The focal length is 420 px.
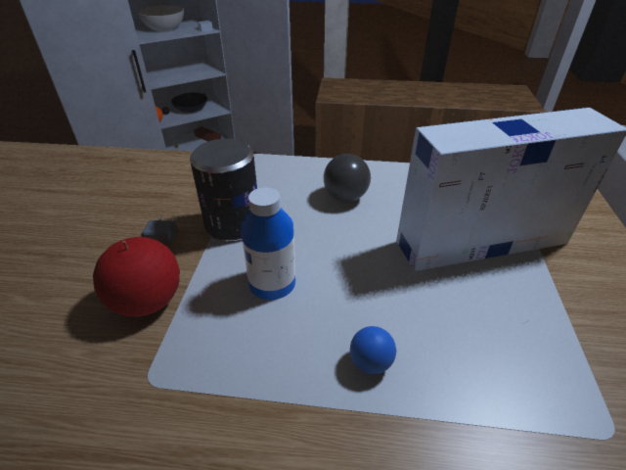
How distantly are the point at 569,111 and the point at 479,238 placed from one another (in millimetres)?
168

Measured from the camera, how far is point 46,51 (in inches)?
56.75

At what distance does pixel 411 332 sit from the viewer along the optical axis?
427mm

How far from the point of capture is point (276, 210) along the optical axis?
40.0cm

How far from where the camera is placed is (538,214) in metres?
0.479

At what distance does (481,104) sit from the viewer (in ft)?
5.250

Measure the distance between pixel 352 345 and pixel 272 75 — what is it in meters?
1.536

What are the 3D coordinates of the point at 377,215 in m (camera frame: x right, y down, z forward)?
(0.088, -0.026, 0.573)

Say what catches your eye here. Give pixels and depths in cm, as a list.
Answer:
- ball (373,350): 36.6 cm
- can (224,185): 47.3 cm
- box (502,184): 43.4 cm

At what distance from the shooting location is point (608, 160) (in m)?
0.448

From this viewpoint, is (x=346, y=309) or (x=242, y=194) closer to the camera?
(x=346, y=309)

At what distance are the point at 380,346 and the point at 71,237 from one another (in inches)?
16.60

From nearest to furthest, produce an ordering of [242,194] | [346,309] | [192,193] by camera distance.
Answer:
[346,309] < [242,194] < [192,193]

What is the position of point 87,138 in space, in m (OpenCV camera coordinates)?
(-0.905, -0.387, 1.670)

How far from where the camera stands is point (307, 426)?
0.355 m

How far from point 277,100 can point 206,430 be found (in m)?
1.592

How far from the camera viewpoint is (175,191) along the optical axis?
2.029ft

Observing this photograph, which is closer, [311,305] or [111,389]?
[111,389]
